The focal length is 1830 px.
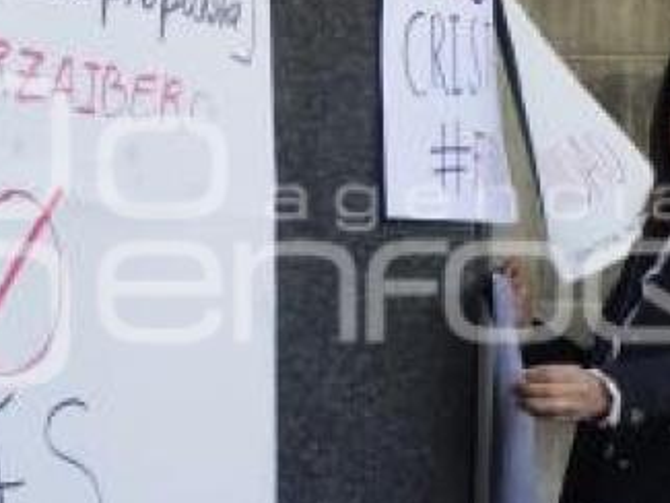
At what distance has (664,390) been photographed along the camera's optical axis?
2180 mm

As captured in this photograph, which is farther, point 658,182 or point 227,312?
point 658,182

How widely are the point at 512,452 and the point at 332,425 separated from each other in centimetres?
44

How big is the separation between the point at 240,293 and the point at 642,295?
77cm

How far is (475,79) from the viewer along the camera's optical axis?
2.25 meters

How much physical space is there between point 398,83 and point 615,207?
0.50 meters

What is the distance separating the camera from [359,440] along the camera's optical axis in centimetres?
203

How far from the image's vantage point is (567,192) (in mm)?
2401

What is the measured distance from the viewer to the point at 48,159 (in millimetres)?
1630

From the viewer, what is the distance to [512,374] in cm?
232

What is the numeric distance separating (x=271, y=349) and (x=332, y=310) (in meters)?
0.14

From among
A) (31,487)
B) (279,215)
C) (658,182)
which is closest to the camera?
(31,487)

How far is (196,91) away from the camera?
1785 mm

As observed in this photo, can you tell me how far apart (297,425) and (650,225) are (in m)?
0.81

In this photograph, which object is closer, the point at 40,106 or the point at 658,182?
the point at 40,106

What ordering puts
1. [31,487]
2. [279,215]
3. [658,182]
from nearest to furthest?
[31,487]
[279,215]
[658,182]

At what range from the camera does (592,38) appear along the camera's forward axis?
7.75 m

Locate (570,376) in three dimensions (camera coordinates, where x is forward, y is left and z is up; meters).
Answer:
(2.18, -0.28, -0.15)

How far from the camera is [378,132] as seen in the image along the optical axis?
206cm

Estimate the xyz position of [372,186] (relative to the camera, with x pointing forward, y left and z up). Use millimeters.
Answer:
(2056, -42, 73)

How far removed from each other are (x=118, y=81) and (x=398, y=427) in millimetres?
606

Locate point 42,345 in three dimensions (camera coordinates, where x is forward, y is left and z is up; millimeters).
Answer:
(1616, 259, -83)
